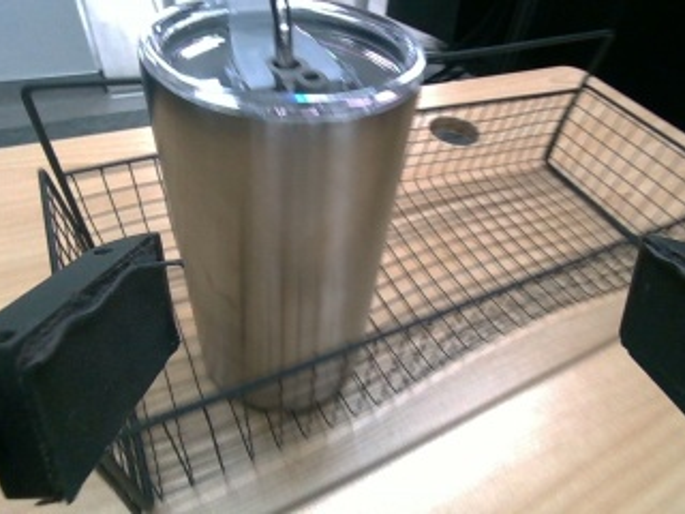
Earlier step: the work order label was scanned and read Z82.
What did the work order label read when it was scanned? The work order label read Z82.
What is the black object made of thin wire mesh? It is a wire basket.
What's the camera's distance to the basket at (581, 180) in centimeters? 39.6
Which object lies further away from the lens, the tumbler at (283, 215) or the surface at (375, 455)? surface at (375, 455)
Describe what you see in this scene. A stainless steel tumbler with a clear lid stands in a black wire basket on a light wooden surface. The basket is otherwise empty, and a round hole in the surface can be seen through the mesh. Dark gripper fingers come in from the left and right edges.
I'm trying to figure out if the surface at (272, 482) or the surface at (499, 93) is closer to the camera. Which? surface at (272, 482)
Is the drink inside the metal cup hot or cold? The photo can't show the temperature of anything inside the cup, so I can't tell.
